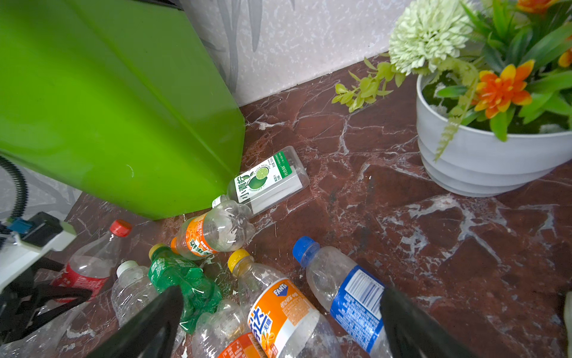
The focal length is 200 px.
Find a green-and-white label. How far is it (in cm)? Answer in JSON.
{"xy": [257, 179], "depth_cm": 31.8}
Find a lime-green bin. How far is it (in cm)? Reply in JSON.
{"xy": [122, 117], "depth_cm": 21.8}
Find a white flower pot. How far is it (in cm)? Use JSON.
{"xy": [481, 167], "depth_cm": 17.1}
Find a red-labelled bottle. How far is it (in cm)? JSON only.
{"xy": [88, 270], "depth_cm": 33.2}
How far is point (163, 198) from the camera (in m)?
0.355
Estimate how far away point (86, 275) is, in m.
0.328
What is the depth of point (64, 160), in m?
0.271
